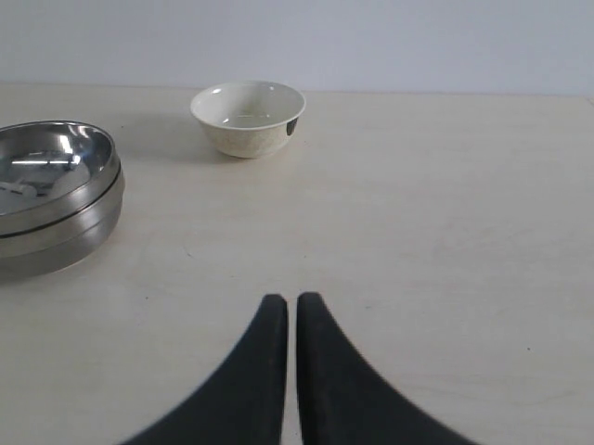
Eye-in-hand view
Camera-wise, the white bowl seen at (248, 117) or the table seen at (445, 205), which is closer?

the table

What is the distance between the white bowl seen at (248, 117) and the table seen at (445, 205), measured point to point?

25.9 centimeters

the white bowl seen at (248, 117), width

10.6 centimeters

